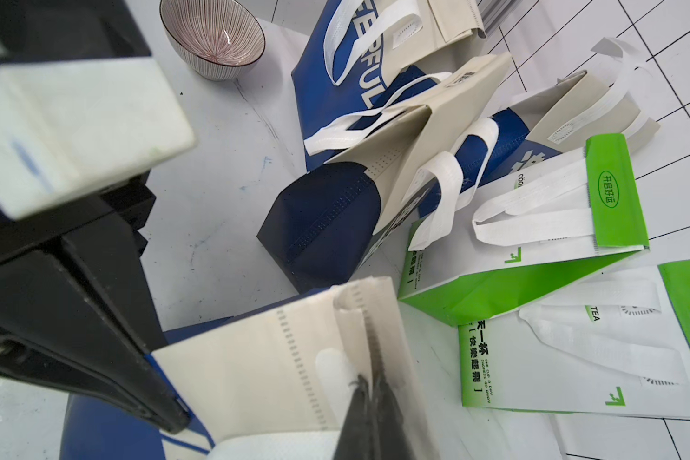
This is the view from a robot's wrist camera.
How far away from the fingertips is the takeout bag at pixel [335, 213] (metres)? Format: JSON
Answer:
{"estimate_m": 0.186}
